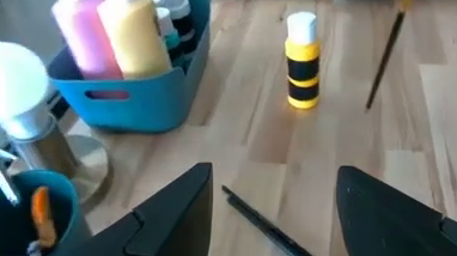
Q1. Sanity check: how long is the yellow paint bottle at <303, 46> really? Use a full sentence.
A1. The span of the yellow paint bottle at <303, 46> along its longest direction is 10.1 centimetres.

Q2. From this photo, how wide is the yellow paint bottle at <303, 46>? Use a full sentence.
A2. The width across the yellow paint bottle at <303, 46> works out to 3.1 centimetres.

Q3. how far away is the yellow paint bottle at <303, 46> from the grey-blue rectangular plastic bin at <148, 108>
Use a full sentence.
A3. The real-world distance between the grey-blue rectangular plastic bin at <148, 108> and the yellow paint bottle at <303, 46> is approximately 16.3 centimetres.

